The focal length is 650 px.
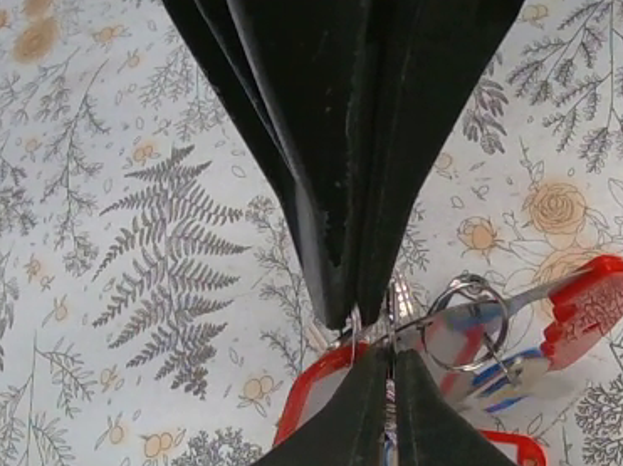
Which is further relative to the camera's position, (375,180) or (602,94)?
(602,94)

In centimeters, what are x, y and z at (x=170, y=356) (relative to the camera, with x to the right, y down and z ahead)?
(-7.3, 6.5, 35.2)

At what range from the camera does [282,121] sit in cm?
9.4

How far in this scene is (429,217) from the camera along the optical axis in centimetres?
32.3

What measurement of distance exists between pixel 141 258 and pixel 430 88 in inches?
12.50

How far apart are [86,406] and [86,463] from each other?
30mm

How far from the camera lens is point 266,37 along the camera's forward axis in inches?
3.24

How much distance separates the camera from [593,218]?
28.7cm

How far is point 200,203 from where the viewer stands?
388 millimetres

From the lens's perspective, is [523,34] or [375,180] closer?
[375,180]

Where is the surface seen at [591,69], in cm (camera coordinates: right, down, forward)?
(14.1, -8.3, 31.9)

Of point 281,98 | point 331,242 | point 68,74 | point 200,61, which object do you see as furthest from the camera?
point 68,74

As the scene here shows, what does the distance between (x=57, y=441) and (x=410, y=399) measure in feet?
1.001

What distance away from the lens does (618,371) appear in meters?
0.255

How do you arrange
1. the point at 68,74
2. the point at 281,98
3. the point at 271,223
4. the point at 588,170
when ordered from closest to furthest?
the point at 281,98, the point at 588,170, the point at 271,223, the point at 68,74

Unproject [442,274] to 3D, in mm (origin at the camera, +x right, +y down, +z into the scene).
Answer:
(63, 20, 307)

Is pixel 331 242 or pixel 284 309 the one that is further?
pixel 284 309

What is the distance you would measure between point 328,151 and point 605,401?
210 millimetres

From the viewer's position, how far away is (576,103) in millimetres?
315

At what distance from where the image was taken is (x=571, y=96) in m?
0.318

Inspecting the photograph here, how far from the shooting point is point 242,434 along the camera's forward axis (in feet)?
1.036

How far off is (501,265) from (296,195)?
7.60 inches

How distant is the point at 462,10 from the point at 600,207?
23.4 centimetres
